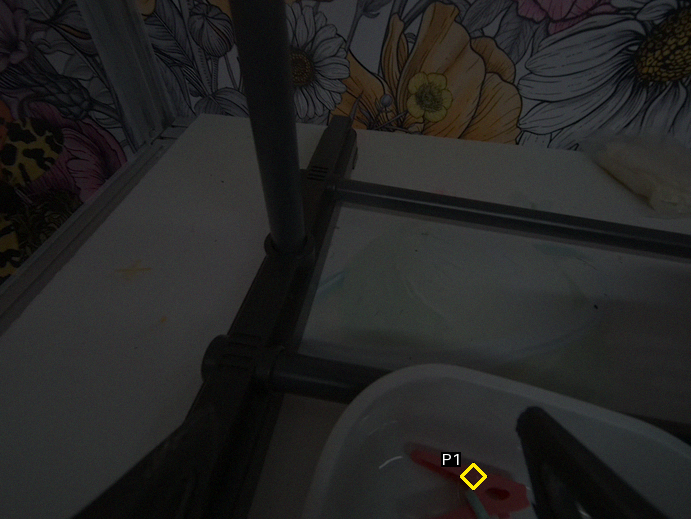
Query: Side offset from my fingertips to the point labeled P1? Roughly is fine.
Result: Right: 0.05 metres.
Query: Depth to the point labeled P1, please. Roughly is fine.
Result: Roughly 0.15 metres.
